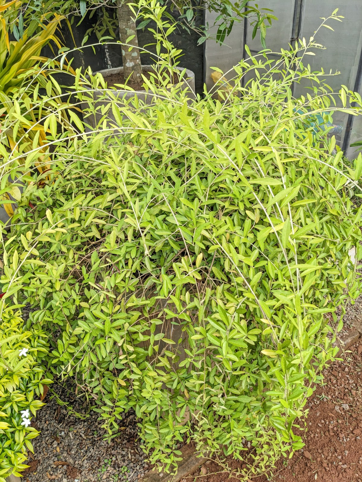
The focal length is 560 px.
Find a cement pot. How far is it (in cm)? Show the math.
Position in the image: (128, 94)
Endpoints: (82, 106), (194, 74)
Apparent size = √((194 − 82)² + (106 − 74)²) = 116 px
Actual size ≈ 48.0 cm
Depth = focal length × actual size ÷ apparent size = 560 × 48.0 ÷ 116 = 231.7 cm
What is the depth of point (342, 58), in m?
2.55
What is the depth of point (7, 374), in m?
1.35
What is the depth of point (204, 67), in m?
3.18
